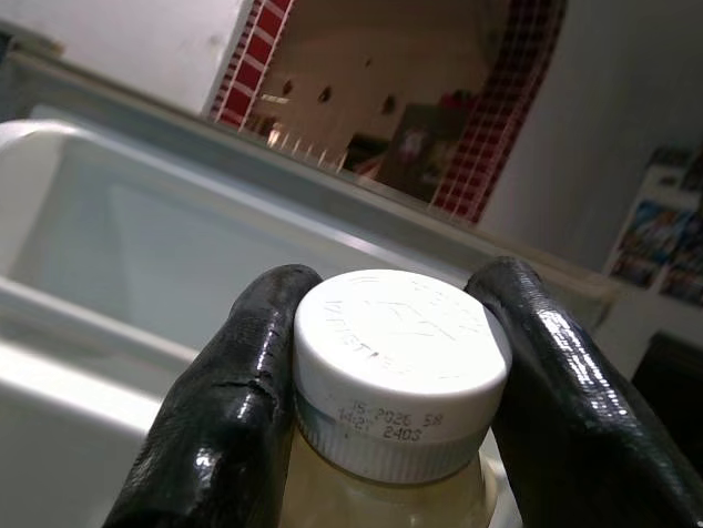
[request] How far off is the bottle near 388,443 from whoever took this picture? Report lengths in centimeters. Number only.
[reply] 6.4
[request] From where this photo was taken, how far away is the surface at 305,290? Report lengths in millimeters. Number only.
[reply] 86
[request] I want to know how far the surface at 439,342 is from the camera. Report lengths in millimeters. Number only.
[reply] 71
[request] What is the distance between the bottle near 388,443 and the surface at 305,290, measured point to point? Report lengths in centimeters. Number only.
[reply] 3.4
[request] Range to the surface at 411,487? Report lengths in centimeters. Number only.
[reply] 6.9
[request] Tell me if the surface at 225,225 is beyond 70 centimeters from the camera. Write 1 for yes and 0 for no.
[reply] 0
